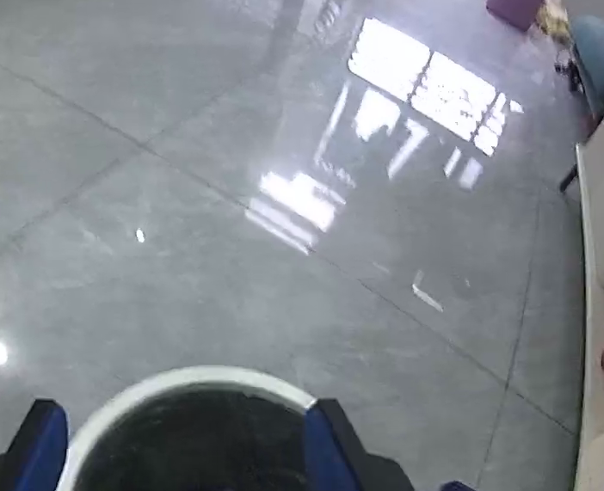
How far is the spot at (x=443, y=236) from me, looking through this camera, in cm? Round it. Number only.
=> 109
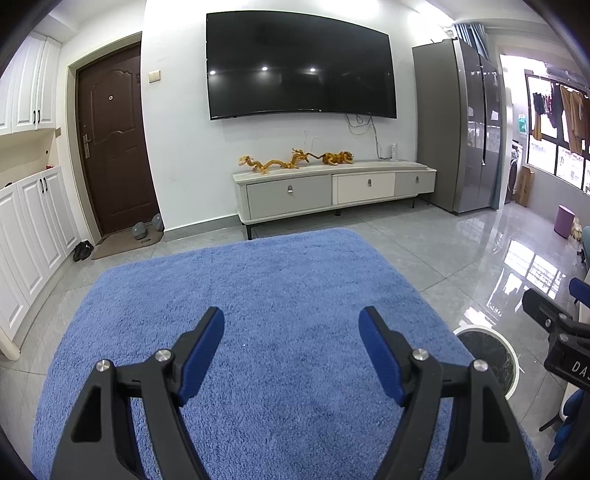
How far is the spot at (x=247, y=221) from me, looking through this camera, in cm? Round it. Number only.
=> 144
